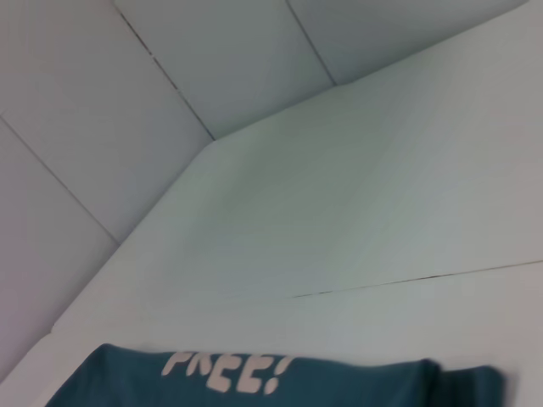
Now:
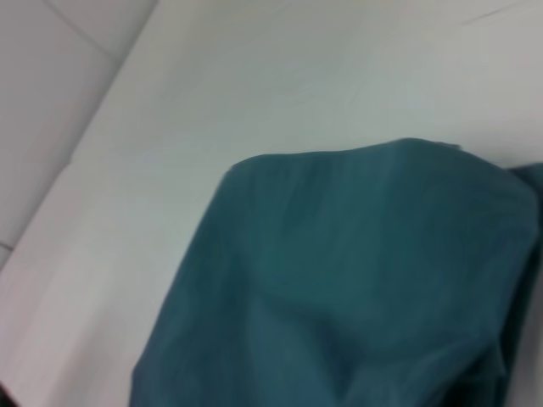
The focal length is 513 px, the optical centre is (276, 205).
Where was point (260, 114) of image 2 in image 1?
[241, 321]
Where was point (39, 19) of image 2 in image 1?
[57, 198]
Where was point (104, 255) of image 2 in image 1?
out of view
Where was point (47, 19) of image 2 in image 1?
[64, 198]
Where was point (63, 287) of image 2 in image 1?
out of view
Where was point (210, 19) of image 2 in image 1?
[210, 221]
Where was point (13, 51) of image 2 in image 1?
[26, 223]
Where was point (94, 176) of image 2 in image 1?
[71, 353]
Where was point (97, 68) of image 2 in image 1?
[98, 245]
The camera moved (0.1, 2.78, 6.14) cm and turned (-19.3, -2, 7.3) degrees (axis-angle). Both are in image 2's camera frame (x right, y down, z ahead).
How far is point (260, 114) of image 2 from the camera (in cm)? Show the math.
Same point in image 1: (241, 321)
Lens distortion: small
Without the rotation = (241, 321) rotated by (19.3, 2, -7.3) degrees = (263, 149)
Disparity in y = 149 - 114 = 35 px
Pixels from centre = 149 - 205 = -56 px
Depth = (focal length * move down - pixels from centre * move ahead) / disparity = (513 * 2.78 - (-56) * 6.14) / 35 = (1426.14 - (-343.84)) / 35 = 1769.98 / 35 = 50.6 cm
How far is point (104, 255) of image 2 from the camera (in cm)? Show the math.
Same point in image 1: out of view, so can't triangulate
Depth by eye ≈ 57.1 cm
